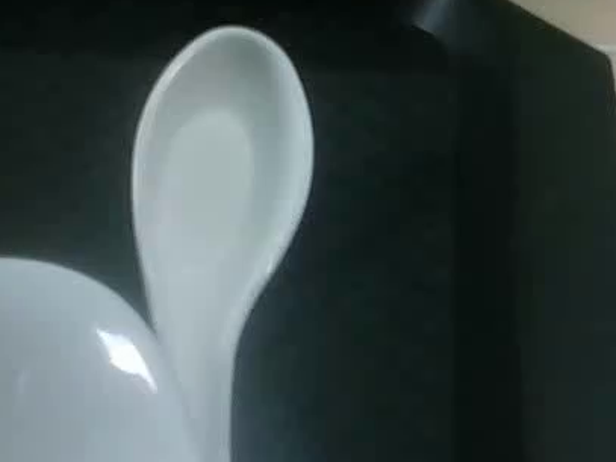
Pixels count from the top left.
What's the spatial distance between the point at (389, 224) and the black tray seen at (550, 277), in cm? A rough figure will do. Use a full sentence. The vector from the point at (389, 224) to the black tray seen at (550, 277) has a length of 6 centimetres.
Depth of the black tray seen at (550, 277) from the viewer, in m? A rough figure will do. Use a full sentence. The black tray seen at (550, 277) is at a depth of 0.30 metres.
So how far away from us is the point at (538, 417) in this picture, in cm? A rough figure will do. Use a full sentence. Along the camera's viewing axis, the point at (538, 417) is 27 centimetres out.
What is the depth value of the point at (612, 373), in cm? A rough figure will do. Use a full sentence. From the lens, the point at (612, 373) is about 28 centimetres away.
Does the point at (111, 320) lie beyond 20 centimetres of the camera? yes
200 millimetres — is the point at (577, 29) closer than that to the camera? no
